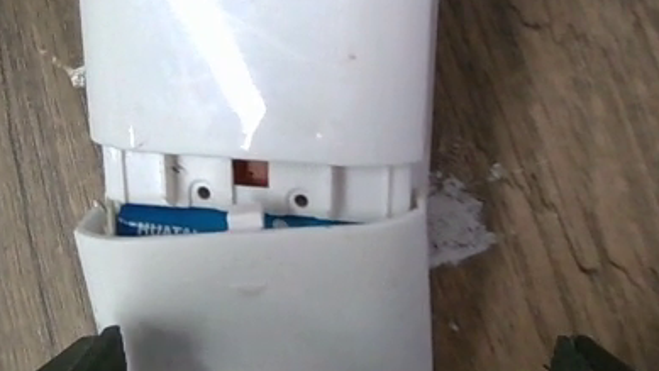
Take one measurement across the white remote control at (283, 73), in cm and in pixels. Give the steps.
True size ≈ 5.3 cm
Edges: (85, 73), (432, 73)
Apparent size = 432 - 85 = 347 px
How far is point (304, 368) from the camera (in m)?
0.102
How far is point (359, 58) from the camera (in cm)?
9.1
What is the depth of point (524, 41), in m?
0.121
